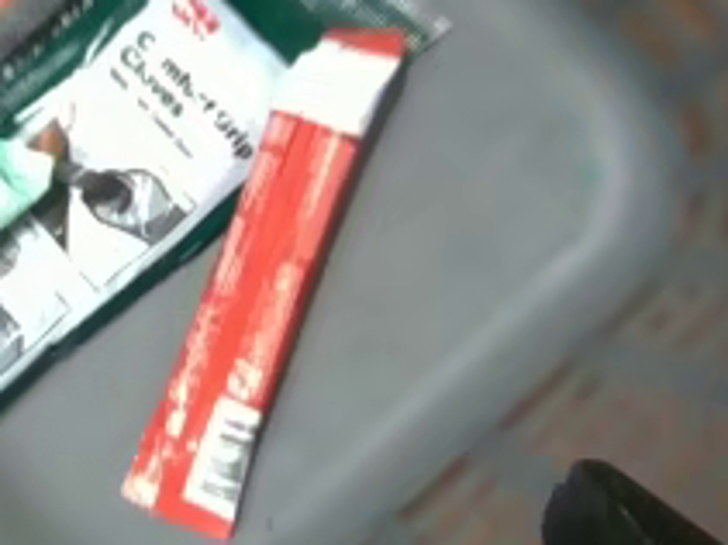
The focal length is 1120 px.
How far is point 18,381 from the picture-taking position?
0.333 metres

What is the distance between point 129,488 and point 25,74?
0.129 m

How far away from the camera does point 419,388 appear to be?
343 mm

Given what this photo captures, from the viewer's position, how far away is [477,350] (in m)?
0.343

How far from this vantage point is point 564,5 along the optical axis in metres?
0.336

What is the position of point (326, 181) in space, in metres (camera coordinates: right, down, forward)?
(-0.012, -0.027, 0.337)

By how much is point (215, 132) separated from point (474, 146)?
0.077 metres

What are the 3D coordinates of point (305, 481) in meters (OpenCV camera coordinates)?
(-0.019, 0.060, 0.341)

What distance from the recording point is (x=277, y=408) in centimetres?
34.3

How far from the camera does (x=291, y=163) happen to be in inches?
13.25

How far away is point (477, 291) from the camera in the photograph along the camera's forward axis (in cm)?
34.5

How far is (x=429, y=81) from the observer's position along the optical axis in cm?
34.7

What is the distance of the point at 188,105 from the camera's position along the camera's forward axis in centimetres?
33.3

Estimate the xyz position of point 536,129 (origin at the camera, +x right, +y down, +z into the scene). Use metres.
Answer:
(0.049, -0.043, 0.345)
